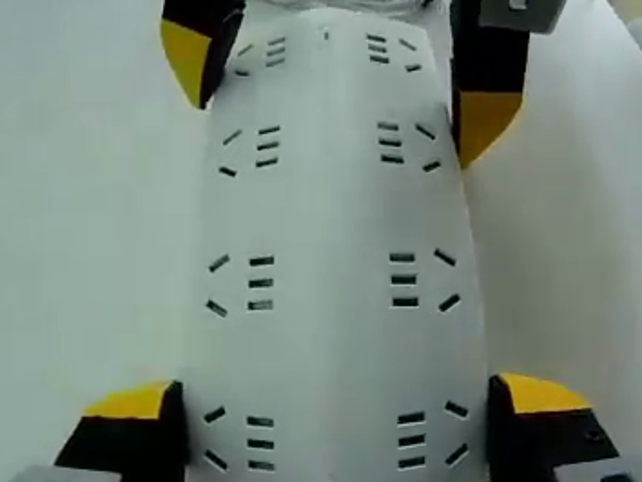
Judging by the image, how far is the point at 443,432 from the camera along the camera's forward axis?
0.288 ft

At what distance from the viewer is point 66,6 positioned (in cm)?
21.0

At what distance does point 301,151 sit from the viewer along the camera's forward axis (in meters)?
0.11

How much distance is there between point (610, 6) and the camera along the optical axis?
0.19 m

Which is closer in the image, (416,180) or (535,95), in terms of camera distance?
(416,180)

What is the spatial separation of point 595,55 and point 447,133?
16.0cm

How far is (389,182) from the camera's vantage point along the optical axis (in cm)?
10.8

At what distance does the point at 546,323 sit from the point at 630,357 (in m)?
0.05

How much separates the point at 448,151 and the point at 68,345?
162 mm

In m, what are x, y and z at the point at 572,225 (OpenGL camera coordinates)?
(0.106, 0.004, -0.137)

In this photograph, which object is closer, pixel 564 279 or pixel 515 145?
pixel 564 279

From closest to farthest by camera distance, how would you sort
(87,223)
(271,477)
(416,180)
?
1. (271,477)
2. (416,180)
3. (87,223)

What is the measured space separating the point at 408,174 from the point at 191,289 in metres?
0.07

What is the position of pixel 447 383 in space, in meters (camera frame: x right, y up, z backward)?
(0.033, -0.038, -0.092)

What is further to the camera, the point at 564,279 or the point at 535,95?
the point at 535,95

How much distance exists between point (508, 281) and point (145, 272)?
0.451 ft

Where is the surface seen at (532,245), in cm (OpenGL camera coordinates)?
(8.3, -0.3, -13.5)

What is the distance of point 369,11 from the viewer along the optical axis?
17.8 centimetres

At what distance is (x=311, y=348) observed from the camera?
93 millimetres

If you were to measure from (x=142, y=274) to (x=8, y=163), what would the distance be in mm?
122

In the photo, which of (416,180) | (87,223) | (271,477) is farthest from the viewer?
(87,223)

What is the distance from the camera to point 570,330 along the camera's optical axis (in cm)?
12.3

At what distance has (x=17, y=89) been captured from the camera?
18.1cm
